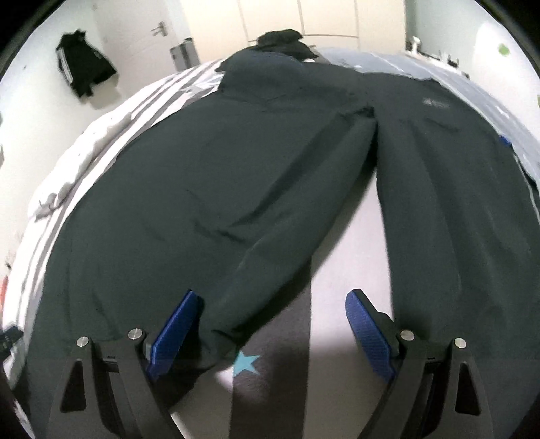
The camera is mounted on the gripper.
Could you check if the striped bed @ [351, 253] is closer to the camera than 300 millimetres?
Yes
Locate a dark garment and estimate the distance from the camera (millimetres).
[209, 189], 175 millimetres
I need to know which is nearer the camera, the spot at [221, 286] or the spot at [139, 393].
spot at [139, 393]
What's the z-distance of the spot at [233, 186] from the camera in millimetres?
170
